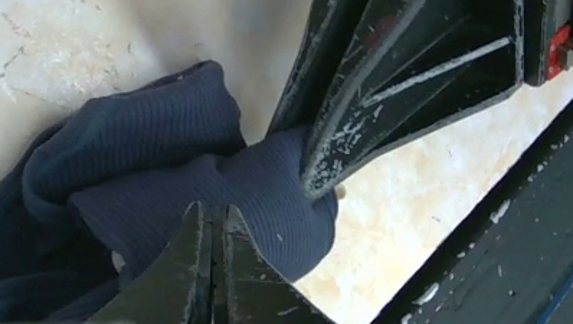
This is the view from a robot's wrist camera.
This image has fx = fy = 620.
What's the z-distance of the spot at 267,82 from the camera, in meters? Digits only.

0.234

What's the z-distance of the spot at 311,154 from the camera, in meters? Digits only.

0.192

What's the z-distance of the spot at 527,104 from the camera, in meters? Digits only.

0.339

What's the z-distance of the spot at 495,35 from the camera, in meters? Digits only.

0.191

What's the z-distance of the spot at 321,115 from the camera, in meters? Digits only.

0.188

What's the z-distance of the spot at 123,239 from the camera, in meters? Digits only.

0.152

